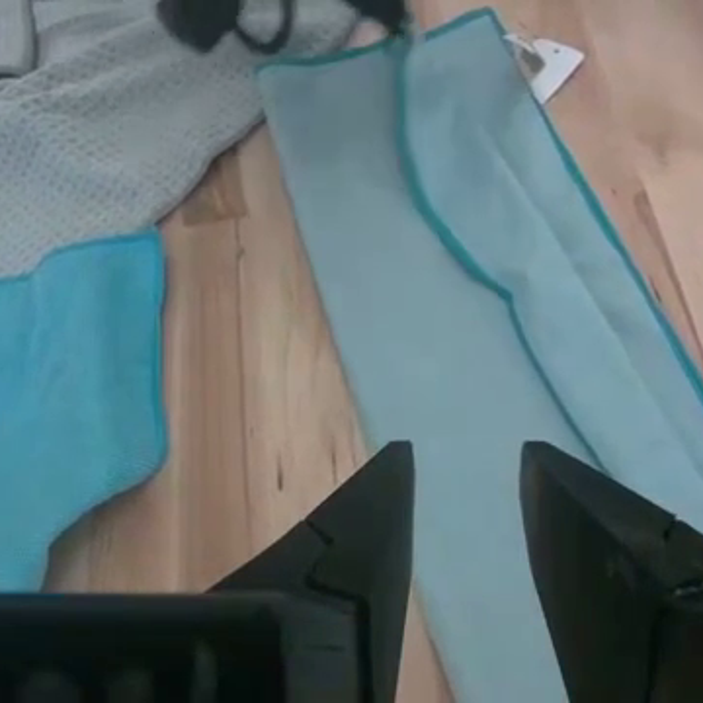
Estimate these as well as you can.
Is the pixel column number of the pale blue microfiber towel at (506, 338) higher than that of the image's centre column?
yes
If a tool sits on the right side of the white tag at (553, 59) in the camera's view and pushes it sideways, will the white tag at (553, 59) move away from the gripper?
no
